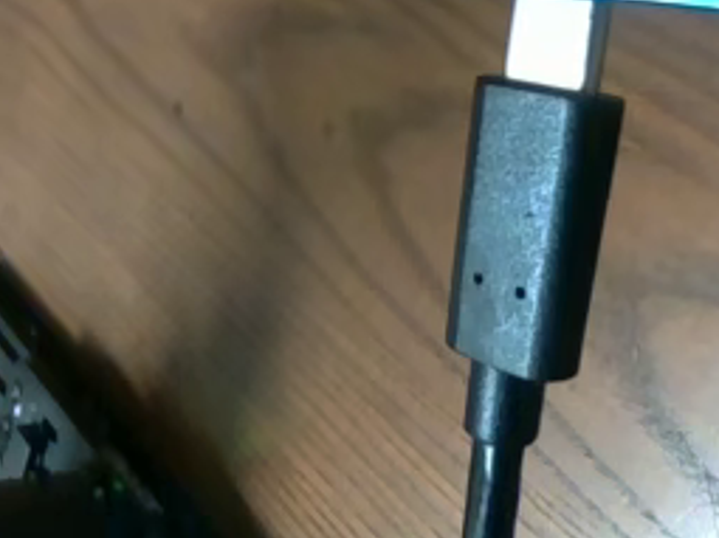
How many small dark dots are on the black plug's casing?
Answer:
Two dots
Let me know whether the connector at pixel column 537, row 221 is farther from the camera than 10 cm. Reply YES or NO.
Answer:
NO.
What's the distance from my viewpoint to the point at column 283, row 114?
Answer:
Approx. 35.4 cm.
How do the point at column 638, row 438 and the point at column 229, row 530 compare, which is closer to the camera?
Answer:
The point at column 638, row 438.
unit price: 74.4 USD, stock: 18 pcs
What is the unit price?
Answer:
The unit price is 74.4 USD.
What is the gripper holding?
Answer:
No gripper is visible
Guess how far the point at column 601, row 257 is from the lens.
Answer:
Approx. 25.1 cm.
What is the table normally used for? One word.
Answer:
Support
